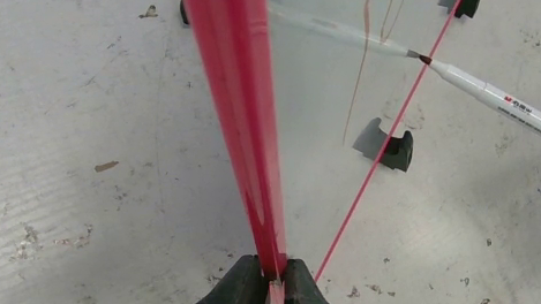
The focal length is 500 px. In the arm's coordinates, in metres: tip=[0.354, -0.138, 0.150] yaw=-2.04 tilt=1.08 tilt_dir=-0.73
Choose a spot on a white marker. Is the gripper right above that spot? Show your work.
White marker: pixel (292, 17)
Where the gripper would land: (174, 271)
Gap right in the picture ≈ 0.070 m
Gap up in the picture ≈ 0.165 m
Picture right, in the arm's axes = (cos(yaw), sin(yaw)) = (cos(-2.04), sin(-2.04)) = (-0.452, -0.892)
Picture up, in the arm's axes = (-sin(yaw), cos(yaw)) = (0.892, -0.452)
Move = gap right · picture right + gap up · picture up = 0.070 · (-0.452, -0.892) + 0.165 · (0.892, -0.452) = (0.116, -0.137) m
Goal = tip + move = (0.354, -0.138) + (0.116, -0.137) = (0.470, -0.275) m
Distance to move = √(0.116² + (-0.137)²) = 0.180 m
Lined up (within 0.02 m)? 0.180 ≥ 0.02, so no
